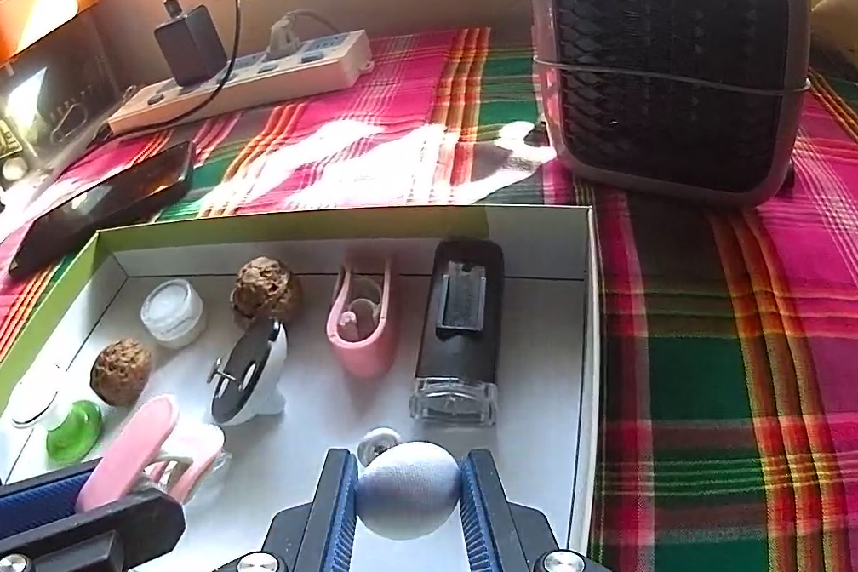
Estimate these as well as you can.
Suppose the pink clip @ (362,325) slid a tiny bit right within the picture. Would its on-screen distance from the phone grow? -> yes
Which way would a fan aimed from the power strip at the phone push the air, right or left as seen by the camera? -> left
